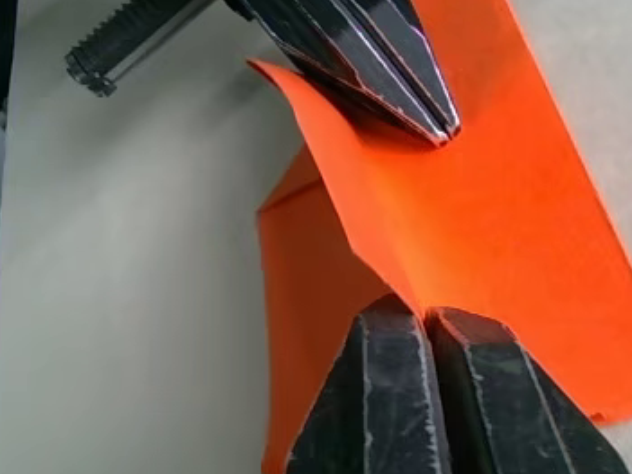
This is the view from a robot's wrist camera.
The spot at x=18, y=318 sits deeper in the scene than the spot at x=135, y=410, by 4.8 centimeters.
The range from the camera to the spot at x=29, y=300 is 22.8 centimeters.
The estimated depth of the spot at x=72, y=337 from the camera is 20.7 centimeters.
From the spot at x=29, y=300 to the spot at x=72, y=337 it is 3.0 centimeters.
From where the picture was taken, the spot at x=177, y=411 is about 17.0 centimeters away.
